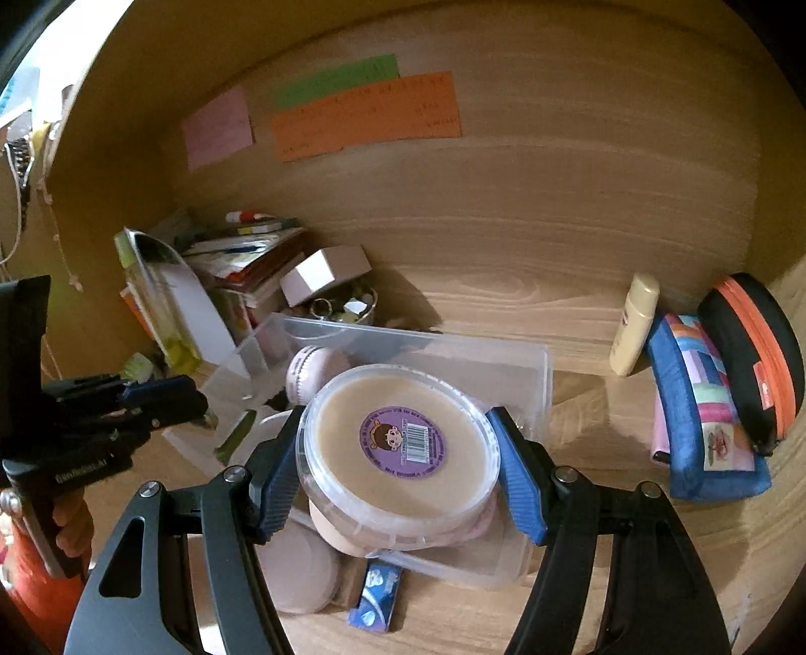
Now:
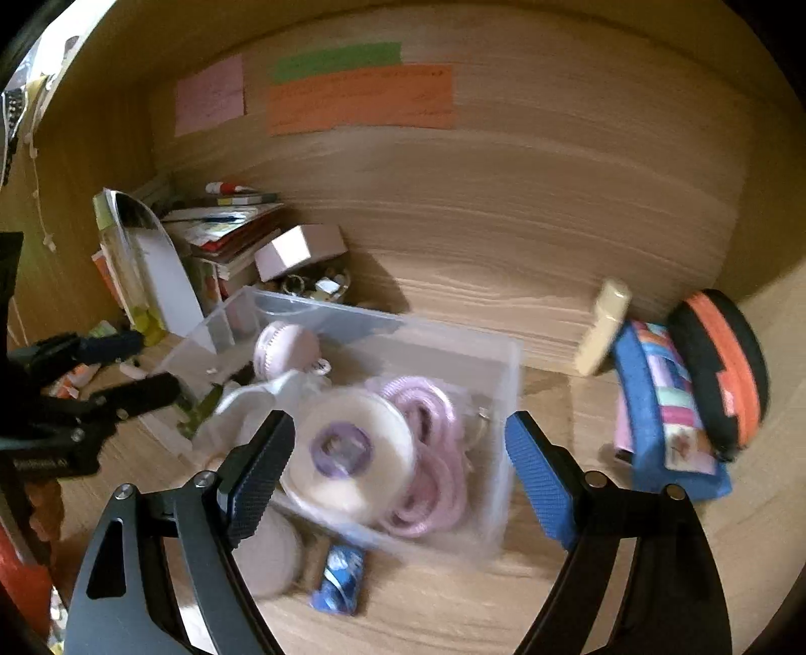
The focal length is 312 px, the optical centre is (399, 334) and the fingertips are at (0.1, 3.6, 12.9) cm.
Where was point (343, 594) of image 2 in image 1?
[379, 610]
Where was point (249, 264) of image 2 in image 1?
[275, 291]
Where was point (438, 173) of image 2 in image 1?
[452, 184]
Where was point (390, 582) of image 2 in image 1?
[426, 598]
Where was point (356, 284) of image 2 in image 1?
[385, 301]
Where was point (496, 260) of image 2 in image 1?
[520, 265]
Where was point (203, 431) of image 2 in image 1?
[237, 454]
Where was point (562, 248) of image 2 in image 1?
[586, 246]
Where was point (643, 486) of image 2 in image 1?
[679, 488]
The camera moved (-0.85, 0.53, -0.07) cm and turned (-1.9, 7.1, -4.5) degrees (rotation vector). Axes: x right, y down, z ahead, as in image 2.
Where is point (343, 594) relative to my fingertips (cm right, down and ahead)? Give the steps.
In image 1: (379, 610)
Lens distortion: too large to triangulate
Depth by eye ≈ 13.8 cm
Right of the camera ≈ -3.4 cm
Down from the camera ≈ 15.9 cm
Offset = (right, down, depth) − fingertips = (-3.4, 15.9, 13.8) − (0.1, 3.6, 12.9) = (-3.5, 12.3, 0.9) cm
Between the fingers? no
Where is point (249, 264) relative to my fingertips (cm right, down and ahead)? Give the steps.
In image 1: (275, 291)
Lens distortion: too large to triangulate
Depth by eye ≈ 30.1 cm
Right of the camera ≈ -16.0 cm
Down from the camera ≈ -7.5 cm
Offset = (right, down, depth) − fingertips = (-16.0, -7.5, 30.1) − (0.1, 3.6, 12.9) = (-16.1, -11.1, 17.2) cm
Between the fingers? no
